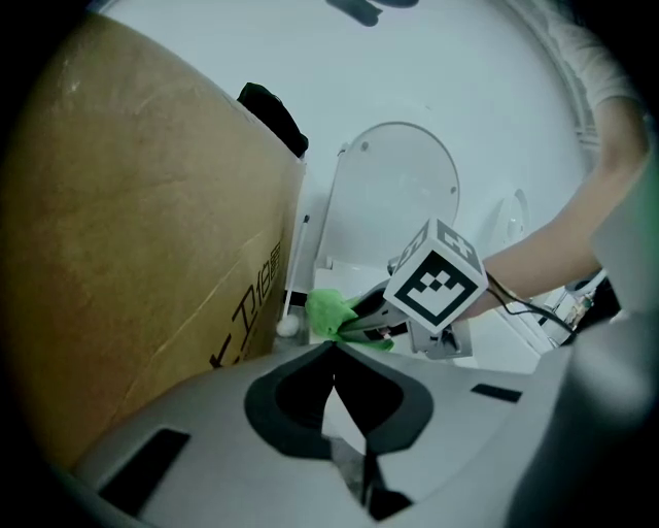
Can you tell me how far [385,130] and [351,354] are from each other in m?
0.42

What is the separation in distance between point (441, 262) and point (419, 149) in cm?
37.2

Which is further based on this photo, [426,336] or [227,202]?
[426,336]

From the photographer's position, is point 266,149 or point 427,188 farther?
point 427,188

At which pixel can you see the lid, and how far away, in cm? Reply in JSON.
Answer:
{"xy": [402, 197], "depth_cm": 34.9}

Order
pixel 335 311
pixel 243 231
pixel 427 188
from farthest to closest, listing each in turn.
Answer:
pixel 427 188, pixel 335 311, pixel 243 231

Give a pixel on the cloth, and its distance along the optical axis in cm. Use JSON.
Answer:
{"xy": [327, 312], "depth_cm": 21.5}

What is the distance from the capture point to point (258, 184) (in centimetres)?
15.6

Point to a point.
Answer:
(332, 360)

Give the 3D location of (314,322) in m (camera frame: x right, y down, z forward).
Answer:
(-0.021, 0.086, 0.222)

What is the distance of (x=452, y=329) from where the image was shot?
0.14 meters

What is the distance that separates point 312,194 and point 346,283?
0.38 m

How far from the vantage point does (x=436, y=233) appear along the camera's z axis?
0.10 m

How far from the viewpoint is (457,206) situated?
357 mm

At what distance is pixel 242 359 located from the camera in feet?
0.63

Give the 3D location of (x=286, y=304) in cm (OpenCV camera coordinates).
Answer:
(-19.4, 18.5, 68.8)

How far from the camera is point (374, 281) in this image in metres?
0.39

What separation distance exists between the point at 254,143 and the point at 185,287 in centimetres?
12.9

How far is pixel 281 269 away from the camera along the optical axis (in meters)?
0.48

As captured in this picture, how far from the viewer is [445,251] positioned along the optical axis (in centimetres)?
9.5
